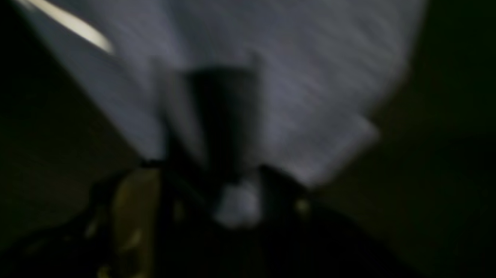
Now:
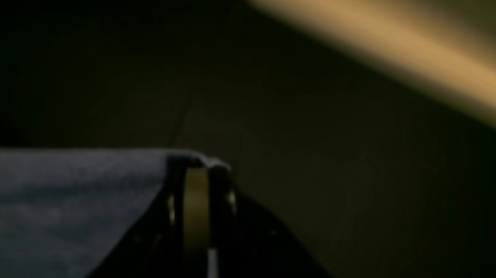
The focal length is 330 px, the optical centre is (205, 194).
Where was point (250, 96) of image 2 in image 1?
out of view
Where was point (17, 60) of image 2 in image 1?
out of view
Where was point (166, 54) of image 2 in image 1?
out of view
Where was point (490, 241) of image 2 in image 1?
out of view
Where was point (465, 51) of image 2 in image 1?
out of view
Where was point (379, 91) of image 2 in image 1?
out of view
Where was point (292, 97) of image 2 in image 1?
out of view
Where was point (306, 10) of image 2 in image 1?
out of view
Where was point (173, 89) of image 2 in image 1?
out of view
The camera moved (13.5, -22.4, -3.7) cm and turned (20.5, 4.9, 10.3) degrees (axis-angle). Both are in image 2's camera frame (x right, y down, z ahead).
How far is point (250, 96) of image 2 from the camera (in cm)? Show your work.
Match in image 1: out of view, so can't triangulate
Depth ≈ 35.4 cm
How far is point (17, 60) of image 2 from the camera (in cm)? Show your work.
Match in image 1: out of view, so can't triangulate
Depth ≈ 31.8 cm
